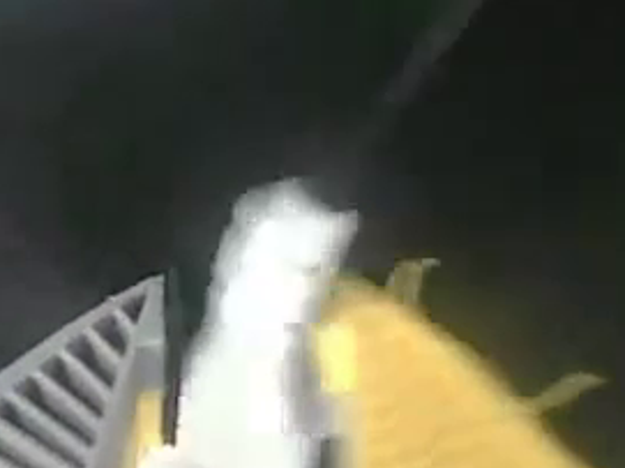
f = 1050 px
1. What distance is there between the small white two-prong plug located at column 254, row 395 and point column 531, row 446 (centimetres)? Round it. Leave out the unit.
3
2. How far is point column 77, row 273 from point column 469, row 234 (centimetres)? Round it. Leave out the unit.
5
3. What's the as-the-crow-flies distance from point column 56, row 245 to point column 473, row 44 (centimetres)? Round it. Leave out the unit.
5
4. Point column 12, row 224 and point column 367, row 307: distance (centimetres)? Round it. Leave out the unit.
4
